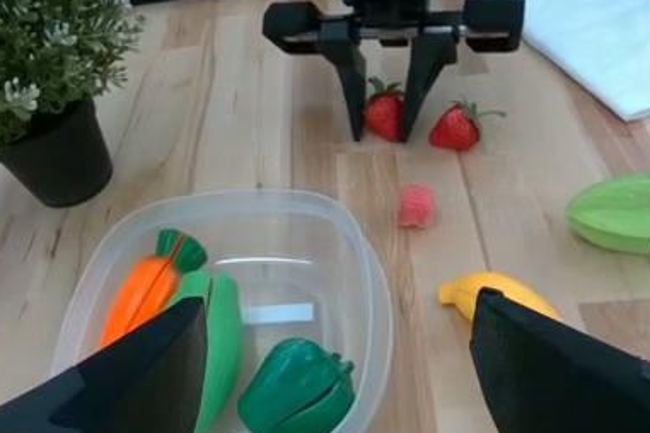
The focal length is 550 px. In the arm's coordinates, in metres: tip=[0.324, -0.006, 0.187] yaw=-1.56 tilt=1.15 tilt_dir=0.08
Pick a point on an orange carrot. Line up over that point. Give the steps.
Orange carrot: pixel (137, 294)
Where the gripper would land: below the image
Gap right in the image ~ -0.117 m
Gap up in the image ~ 0.128 m
Image right, in the arm's axes = (cos(yaw), sin(yaw)) = (cos(-1.56), sin(-1.56)) = (0.011, -1.000)
Image up, in the arm's axes = (-sin(yaw), cos(yaw)) = (1.000, 0.011)
Move = gap right * image right + gap up * image up = -0.117 * (0.011, -1.000) + 0.128 * (1.000, 0.011) = (0.127, 0.118) m
New position = tip + move = (0.324, -0.006) + (0.127, 0.118) = (0.451, 0.112) m
Length of the move = sqrt(0.127**2 + 0.118**2) = 0.173 m
Lined up already (within 0.02 m)? 0.173 >= 0.02, so no
